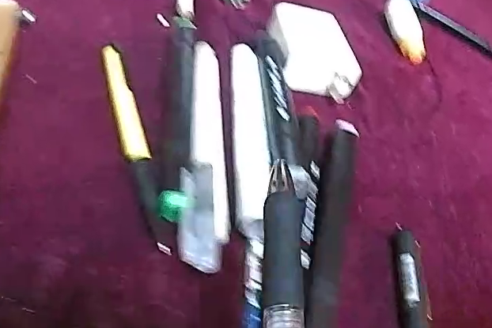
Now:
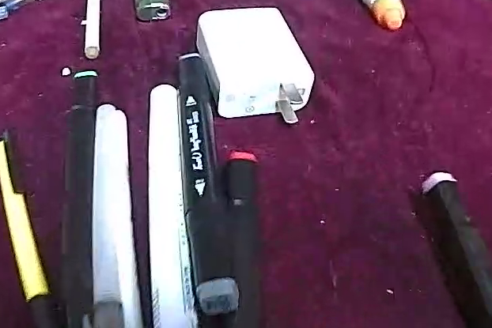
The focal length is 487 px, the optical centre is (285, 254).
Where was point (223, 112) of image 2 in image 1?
[286, 81]
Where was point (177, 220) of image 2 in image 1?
[260, 132]
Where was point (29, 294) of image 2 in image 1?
[132, 156]
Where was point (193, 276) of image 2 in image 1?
[272, 166]
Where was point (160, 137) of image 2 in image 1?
[244, 79]
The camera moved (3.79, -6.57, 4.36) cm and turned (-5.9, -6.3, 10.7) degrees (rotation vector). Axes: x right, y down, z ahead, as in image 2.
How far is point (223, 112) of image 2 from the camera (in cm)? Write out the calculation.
Same point in image 1: (286, 81)
Lens distortion: too large to triangulate
Estimated depth: about 22.3 cm
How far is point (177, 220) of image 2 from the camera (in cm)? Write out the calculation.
Same point in image 1: (260, 132)
Lens distortion: small
Without the rotation = (260, 132) rotated by (5.9, 6.3, -10.7) degrees = (286, 80)
Disparity in y = 80 - 220 = -140 px
Pixels from centre = 80 - 254 = -174 px
Depth = (focal length * move down - pixels from centre * move ahead) / disparity = (487 * (-6.57) - (-174) * 4.36) / (-140) = (-3199.59 - (-758.64)) / (-140) = -2440.95 / (-140) = 17.4 cm
